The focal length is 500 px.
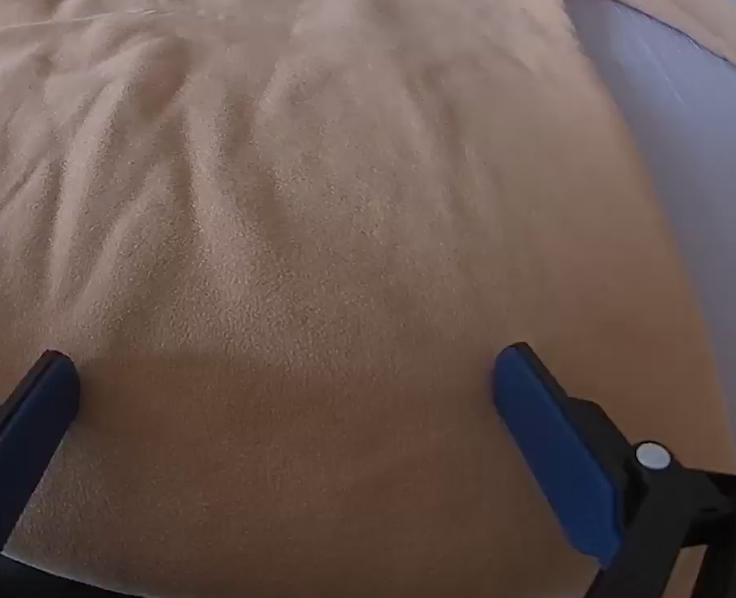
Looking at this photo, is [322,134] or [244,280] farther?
[322,134]

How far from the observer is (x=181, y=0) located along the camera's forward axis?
0.178 metres

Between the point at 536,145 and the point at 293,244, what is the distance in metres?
0.091

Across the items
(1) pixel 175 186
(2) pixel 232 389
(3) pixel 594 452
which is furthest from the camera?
(1) pixel 175 186

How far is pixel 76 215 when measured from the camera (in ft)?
0.414

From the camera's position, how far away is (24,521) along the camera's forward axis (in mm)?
90

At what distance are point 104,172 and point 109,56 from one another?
0.201 feet

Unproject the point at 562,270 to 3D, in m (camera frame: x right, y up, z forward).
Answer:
(0.057, 0.007, 0.139)

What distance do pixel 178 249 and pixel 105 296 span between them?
24mm

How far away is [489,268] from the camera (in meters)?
0.137

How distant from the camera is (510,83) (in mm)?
174

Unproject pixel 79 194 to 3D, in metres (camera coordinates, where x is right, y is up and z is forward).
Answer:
(-0.086, 0.029, 0.129)

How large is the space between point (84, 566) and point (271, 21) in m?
0.197

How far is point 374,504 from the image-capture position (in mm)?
107

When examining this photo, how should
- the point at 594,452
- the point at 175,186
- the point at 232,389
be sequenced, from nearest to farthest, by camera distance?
the point at 594,452
the point at 232,389
the point at 175,186

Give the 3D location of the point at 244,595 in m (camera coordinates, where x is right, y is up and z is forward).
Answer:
(-0.024, -0.067, 0.094)

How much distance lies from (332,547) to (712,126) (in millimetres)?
237

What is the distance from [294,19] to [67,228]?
0.402ft

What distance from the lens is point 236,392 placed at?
0.372ft

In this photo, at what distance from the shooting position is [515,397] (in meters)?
0.110

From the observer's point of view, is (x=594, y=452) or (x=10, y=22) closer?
(x=594, y=452)

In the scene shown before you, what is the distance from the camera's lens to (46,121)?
0.140 metres

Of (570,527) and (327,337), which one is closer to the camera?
(570,527)
